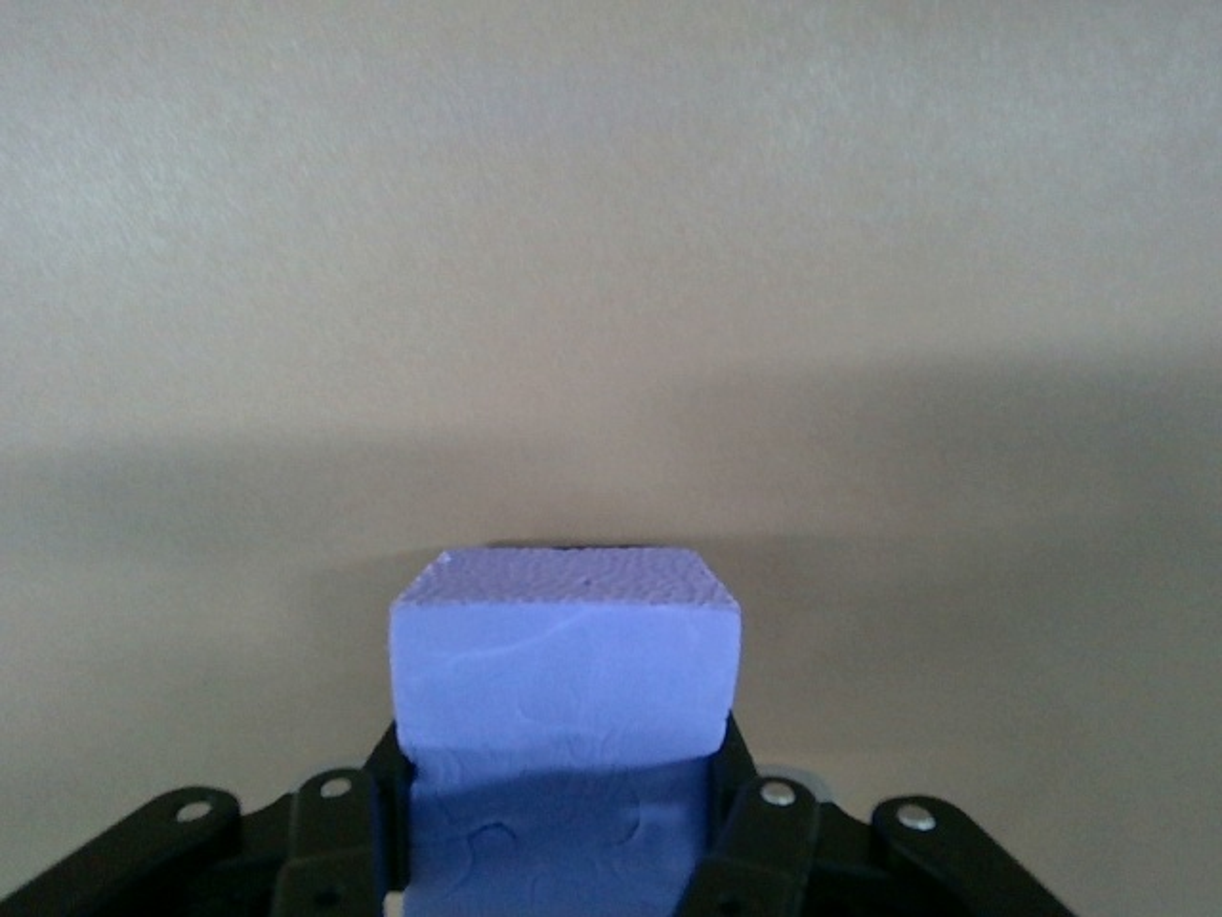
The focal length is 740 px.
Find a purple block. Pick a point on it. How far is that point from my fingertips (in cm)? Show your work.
Where the fingertips would meet: at (570, 746), depth ≈ 16.4 cm
Purple block: at (562, 679), depth ≈ 12.0 cm
Ahead = object depth − fingertip depth = 12.0 − 16.4 = -4.4 cm
Right of the fingertips ≈ 0.1 cm
Down from the fingertips ≈ -2.8 cm
Total distance = √(ahead² + right² + down²) = √((-4.4)² + 0.1² + (-2.8)²) = 5.2 cm
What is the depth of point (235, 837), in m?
0.110
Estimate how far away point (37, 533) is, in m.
0.184
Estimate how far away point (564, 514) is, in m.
0.184
